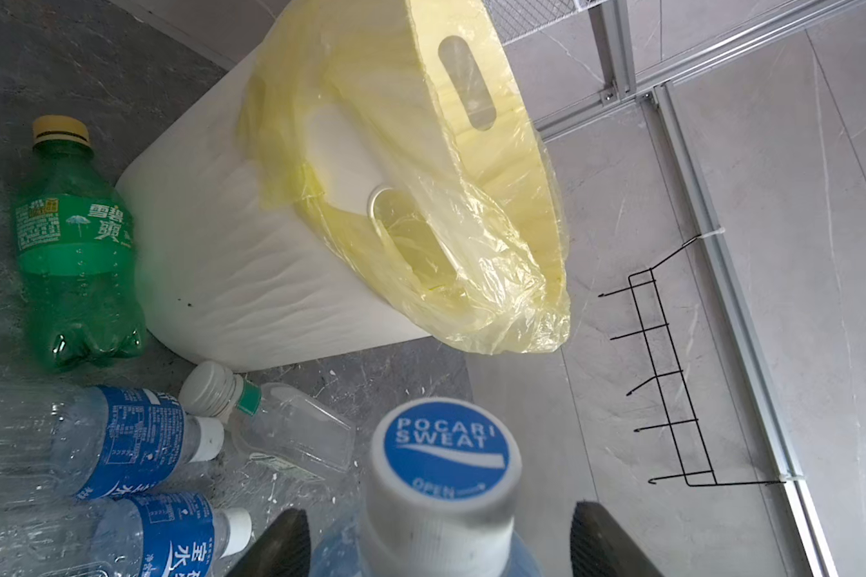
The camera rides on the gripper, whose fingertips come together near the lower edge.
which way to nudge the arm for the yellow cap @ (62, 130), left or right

left

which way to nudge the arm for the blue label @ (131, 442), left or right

left

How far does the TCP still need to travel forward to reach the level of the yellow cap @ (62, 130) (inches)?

9.8 in

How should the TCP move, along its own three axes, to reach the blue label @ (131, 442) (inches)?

left by 7.4 in, down by 4.4 in and forward by 5.4 in

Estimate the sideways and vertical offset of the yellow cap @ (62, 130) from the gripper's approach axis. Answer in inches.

left by 10.1 in and up by 1.7 in

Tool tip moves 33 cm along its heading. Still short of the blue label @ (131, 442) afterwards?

no

